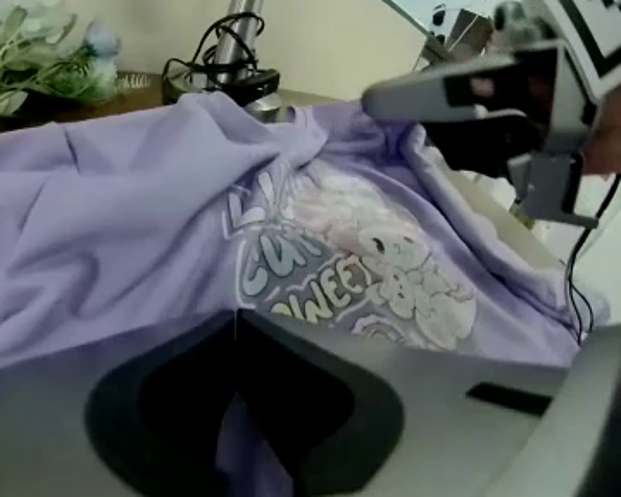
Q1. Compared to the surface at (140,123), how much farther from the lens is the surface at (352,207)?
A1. Approximately 0.08 m.

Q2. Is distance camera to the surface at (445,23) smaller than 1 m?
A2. No.

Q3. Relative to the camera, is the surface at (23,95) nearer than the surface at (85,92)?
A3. Yes.

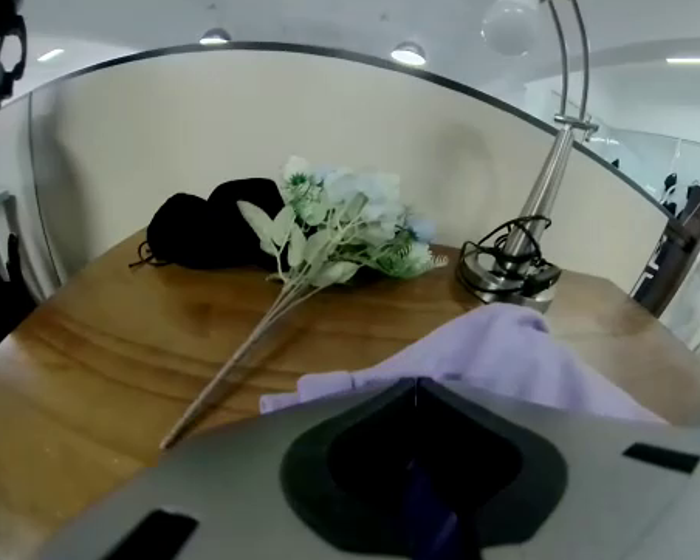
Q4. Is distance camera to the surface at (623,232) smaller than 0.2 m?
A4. No.

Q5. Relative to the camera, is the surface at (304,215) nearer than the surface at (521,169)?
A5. Yes.

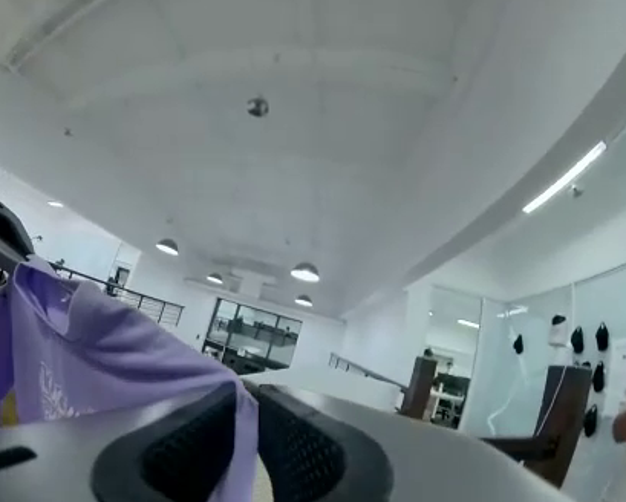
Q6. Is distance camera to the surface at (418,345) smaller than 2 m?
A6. No.

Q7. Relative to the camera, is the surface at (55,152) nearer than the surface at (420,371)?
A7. No.

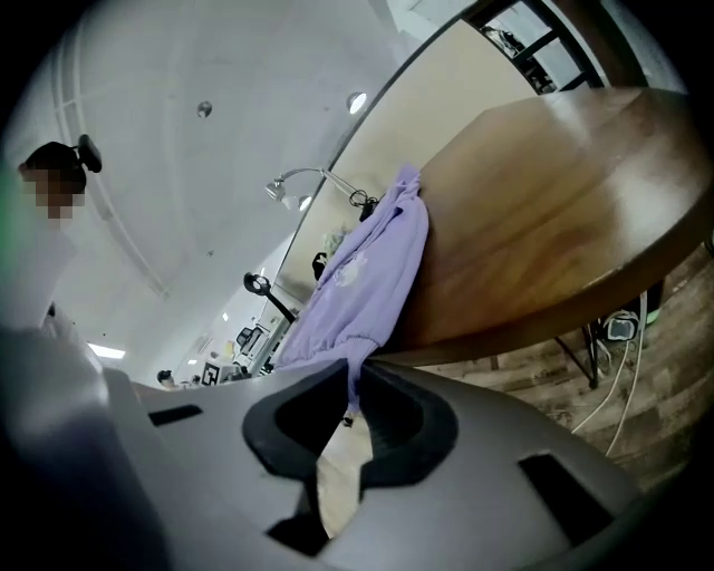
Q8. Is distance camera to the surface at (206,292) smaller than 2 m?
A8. No.

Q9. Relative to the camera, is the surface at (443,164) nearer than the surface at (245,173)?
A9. Yes.

